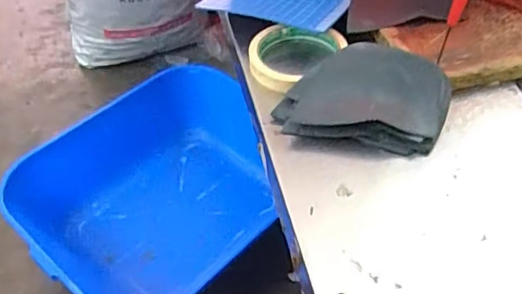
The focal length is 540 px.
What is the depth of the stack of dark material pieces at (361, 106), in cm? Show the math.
Edge pixels: (286, 93), (444, 122)
True span: about 13.7 cm
Span in the image = sqrt((444 - 286)^2 + (122 - 93)^2) = 161 px
Depth = focal length * true span / span in the image = 540 * 13.7 / 161 = 46.0 cm
